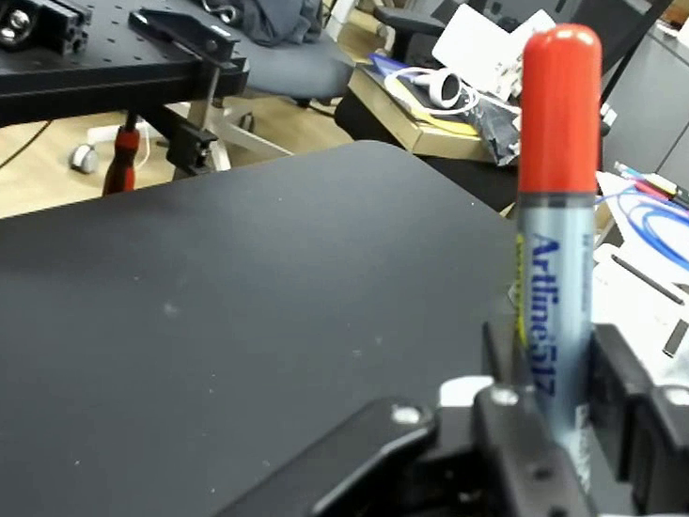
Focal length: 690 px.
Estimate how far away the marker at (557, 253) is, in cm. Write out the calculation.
True size ≈ 1.7 cm
Edge pixels: (516, 252), (593, 255)
Size in the image = sqrt((593 - 516)^2 + (255 - 252)^2) = 77 px
Depth = focal length * true size / size in the image = 690 * 1.7 / 77 = 15.2 cm
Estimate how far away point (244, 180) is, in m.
0.607
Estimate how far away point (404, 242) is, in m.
0.637
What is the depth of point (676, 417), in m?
0.121
